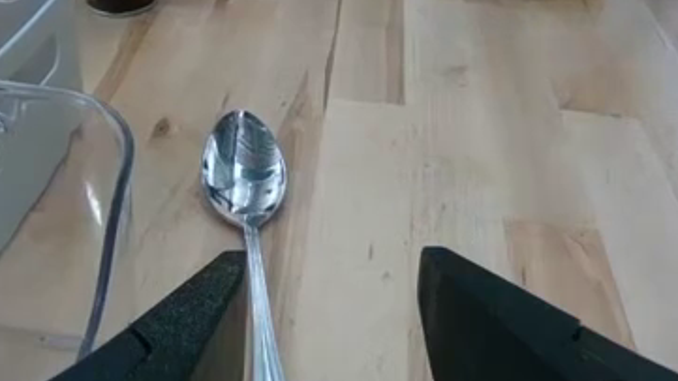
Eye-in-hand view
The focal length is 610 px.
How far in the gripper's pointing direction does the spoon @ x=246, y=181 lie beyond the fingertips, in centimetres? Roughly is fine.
16 centimetres
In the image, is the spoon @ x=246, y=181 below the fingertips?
no
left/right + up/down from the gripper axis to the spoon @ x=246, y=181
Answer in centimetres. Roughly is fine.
3 centimetres left and 4 centimetres down
